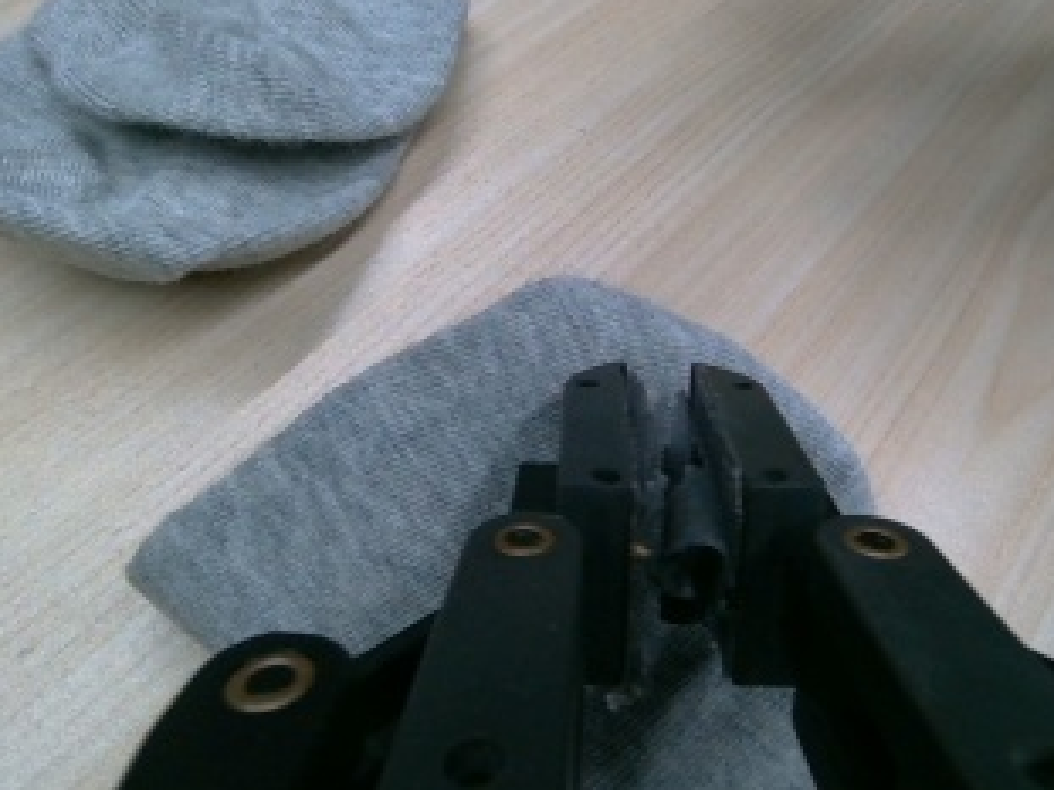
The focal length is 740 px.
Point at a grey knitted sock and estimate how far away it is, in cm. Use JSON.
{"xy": [276, 62], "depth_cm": 12.7}
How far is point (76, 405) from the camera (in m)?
0.11
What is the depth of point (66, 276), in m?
0.12
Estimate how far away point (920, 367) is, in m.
0.14
